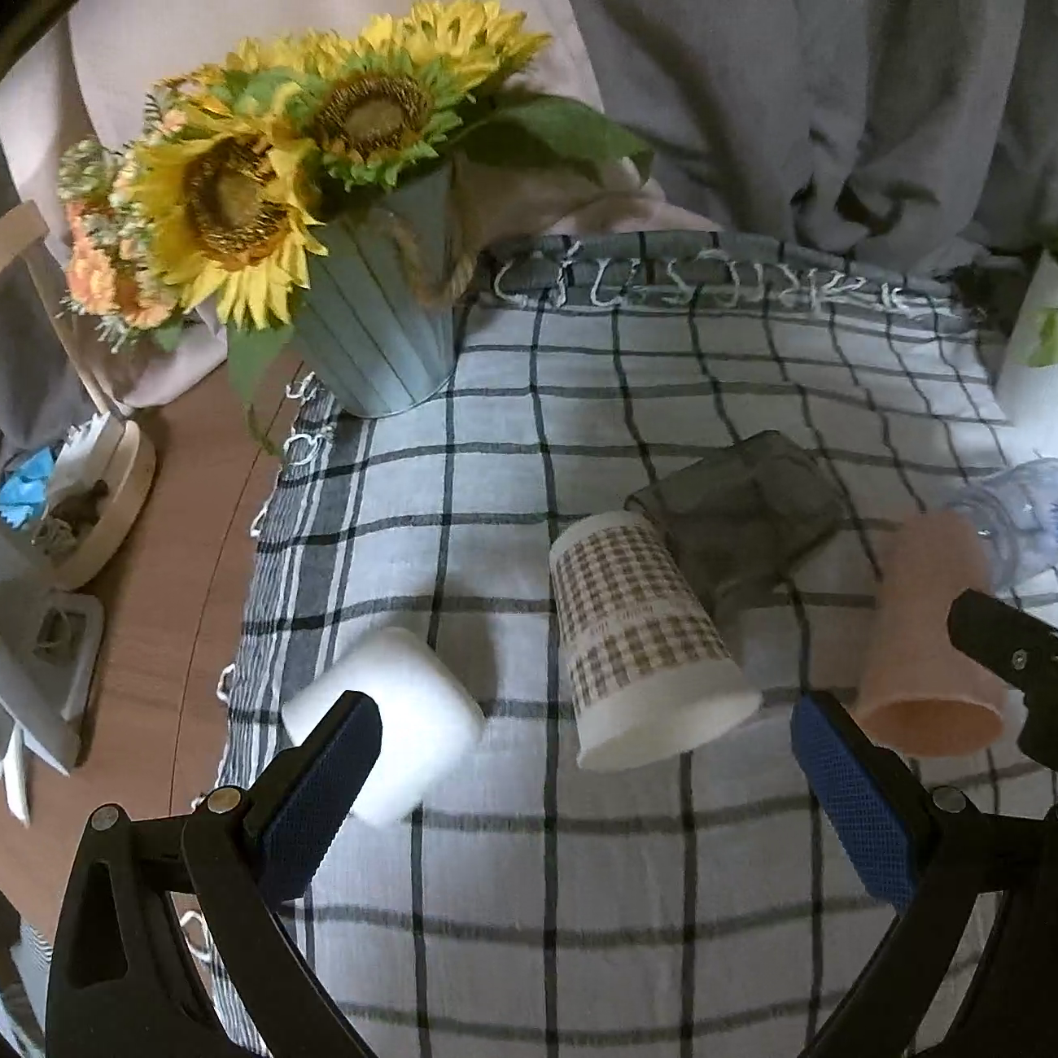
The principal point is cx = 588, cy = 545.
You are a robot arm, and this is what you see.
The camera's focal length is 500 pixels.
Query: What are the coordinates, in cm, of the houndstooth paper cup in a camera-centered frame with axes x right, y forward, z up?
Result: (2.3, 15.6, -4.3)
